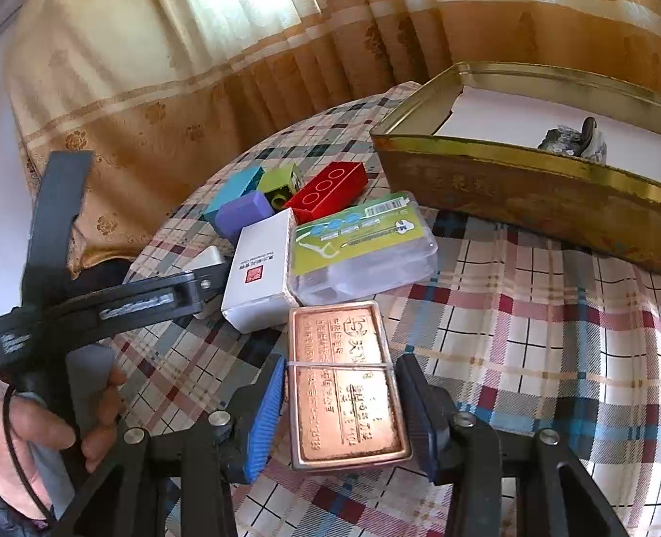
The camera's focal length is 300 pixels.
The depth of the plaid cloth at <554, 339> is 10.2 cm.
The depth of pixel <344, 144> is 29.8 cm.
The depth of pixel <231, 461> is 6.2 cm.
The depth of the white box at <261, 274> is 16.3 cm.
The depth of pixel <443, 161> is 15.4 cm.
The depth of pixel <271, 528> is 8.7 cm.
